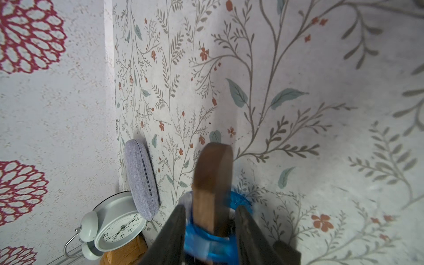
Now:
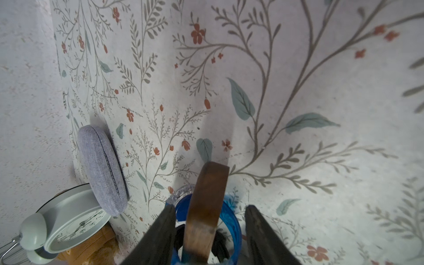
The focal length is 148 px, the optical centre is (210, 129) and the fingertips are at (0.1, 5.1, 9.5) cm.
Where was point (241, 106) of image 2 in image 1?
[237, 97]
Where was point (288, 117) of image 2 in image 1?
[271, 96]
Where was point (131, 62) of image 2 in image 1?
[162, 85]
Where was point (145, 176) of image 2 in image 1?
[173, 177]
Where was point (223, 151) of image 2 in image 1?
[229, 138]
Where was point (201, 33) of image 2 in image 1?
[206, 52]
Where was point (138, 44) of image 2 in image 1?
[167, 70]
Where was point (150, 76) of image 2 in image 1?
[175, 91]
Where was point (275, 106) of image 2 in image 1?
[261, 91]
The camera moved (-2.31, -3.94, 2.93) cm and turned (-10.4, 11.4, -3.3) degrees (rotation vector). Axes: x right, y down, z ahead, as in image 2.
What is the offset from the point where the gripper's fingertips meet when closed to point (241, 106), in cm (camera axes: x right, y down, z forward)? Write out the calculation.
Match in image 1: (237, 97)
Lens distortion: small
With the camera's turn undone = (237, 97) rotated by (10.4, -11.4, 3.3) degrees = (211, 69)
Shift in y = 69 - 106 = -37 px
Pixels from centre = 69 - 129 = -60 px
Depth = (focal length * move down - pixels from centre * move ahead) / shift = (148 * (-3.94) - (-60) * 2.93) / (-37) = (-583.12 - (-175.8)) / (-37) = -407.32 / (-37) = 11.0 cm
Right of the camera = (x - centre x) * depth / focal length = (241 - 210) * 11.0 / 148 = 2.3 cm
Down from the camera = (y - centre y) * depth / focal length = (106 - 129) * 11.0 / 148 = -1.7 cm
From the fingertips = (right, down, depth) - fingertips = (2.3, -1.7, 11.0) - (0.1, 5.1, 9.5) = (2.2, -6.8, 1.5) cm
Between the fingers? no
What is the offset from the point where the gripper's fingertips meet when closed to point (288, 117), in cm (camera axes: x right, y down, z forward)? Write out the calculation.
Match in image 1: (271, 96)
Lens distortion: small
With the camera's turn undone = (271, 96) rotated by (10.4, -11.4, 3.3) degrees = (244, 72)
Shift in y = 72 - 117 = -45 px
Pixels from centre = 72 - 129 = -57 px
Depth = (focal length * move down - pixels from centre * move ahead) / shift = (148 * (-3.94) - (-57) * 2.93) / (-45) = (-583.12 - (-167.01)) / (-45) = -416.11 / (-45) = 9.2 cm
Right of the camera = (x - centre x) * depth / focal length = (288 - 210) * 9.2 / 148 = 4.8 cm
Down from the camera = (y - centre y) * depth / focal length = (117 - 129) * 9.2 / 148 = -0.7 cm
From the fingertips = (right, down, depth) - fingertips = (4.8, -0.7, 9.2) - (0.1, 5.1, 9.5) = (4.7, -5.8, -0.3) cm
Between the fingers? no
